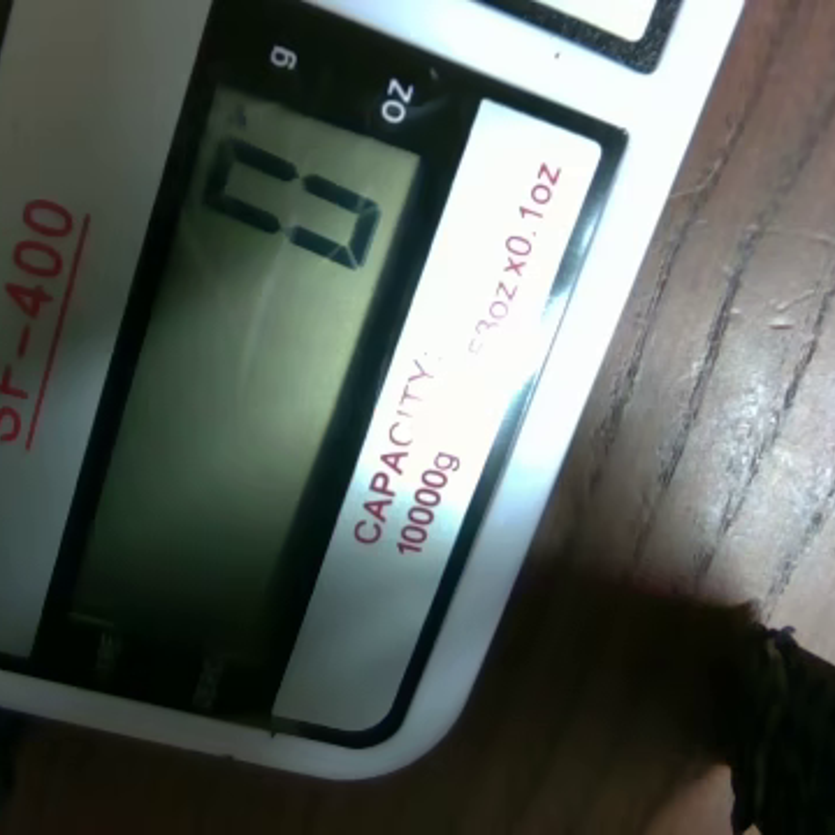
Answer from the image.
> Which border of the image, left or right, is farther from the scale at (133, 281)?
right
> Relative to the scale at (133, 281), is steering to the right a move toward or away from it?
away from
